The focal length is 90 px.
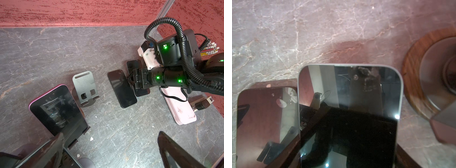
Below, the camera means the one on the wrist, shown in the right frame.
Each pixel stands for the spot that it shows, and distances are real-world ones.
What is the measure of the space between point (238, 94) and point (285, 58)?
0.230 feet

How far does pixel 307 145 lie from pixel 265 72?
0.094m

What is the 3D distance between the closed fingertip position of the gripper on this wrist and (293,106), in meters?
0.055

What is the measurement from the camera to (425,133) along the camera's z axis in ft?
0.320

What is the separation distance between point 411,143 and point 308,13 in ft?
0.576

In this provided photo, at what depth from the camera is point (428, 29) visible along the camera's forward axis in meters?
0.104

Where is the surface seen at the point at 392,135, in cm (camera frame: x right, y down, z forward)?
(3.1, 3.1, 6.3)

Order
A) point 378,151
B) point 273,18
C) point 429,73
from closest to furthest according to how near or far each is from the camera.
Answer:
point 378,151 < point 429,73 < point 273,18

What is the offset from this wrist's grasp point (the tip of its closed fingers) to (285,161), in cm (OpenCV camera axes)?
(-3.4, 0.0, -3.3)

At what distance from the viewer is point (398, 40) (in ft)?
0.343

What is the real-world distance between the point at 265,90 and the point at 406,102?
5.92 inches

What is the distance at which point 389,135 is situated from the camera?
63 millimetres

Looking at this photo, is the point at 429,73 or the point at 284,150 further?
the point at 429,73

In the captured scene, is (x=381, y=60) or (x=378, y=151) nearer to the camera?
(x=378, y=151)

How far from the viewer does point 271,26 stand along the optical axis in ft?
0.372

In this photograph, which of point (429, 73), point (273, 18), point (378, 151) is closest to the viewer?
point (378, 151)

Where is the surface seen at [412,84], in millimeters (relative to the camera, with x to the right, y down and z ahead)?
(67, 0, 94)

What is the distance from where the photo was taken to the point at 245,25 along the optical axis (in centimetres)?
11.5

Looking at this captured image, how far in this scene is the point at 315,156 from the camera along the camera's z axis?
7.4cm

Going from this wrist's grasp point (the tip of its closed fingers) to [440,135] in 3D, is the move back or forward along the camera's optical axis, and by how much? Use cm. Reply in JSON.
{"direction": "back", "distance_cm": 3.9}

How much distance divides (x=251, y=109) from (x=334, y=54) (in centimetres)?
10.8

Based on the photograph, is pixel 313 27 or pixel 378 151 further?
pixel 313 27

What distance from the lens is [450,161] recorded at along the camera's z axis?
0.312 ft

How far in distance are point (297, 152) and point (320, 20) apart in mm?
127

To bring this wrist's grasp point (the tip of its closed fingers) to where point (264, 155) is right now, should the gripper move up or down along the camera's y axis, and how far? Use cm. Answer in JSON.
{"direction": "down", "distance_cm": 2.1}

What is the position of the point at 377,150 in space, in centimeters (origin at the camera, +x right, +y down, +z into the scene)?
(2.2, 4.2, 6.5)

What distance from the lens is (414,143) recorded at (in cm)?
9.7
